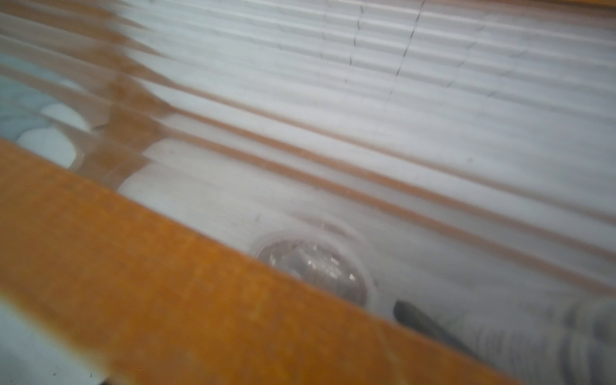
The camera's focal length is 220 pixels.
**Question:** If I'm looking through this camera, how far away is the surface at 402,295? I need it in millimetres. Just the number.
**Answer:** 176

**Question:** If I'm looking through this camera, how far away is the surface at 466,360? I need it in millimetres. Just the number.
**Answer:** 101

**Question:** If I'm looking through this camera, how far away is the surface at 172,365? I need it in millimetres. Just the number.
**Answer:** 72

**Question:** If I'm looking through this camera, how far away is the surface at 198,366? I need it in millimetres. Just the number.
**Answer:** 86

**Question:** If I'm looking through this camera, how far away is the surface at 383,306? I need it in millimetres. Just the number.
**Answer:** 173

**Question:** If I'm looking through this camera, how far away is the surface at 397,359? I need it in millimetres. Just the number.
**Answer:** 88

